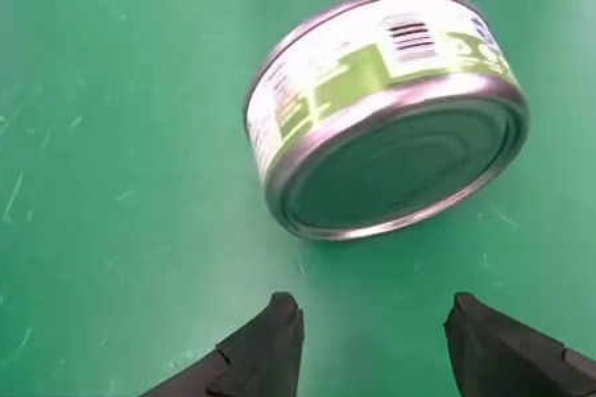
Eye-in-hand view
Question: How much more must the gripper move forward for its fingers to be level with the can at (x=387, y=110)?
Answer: Approx. 0.9 cm

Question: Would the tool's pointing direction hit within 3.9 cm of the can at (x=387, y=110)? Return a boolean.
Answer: False

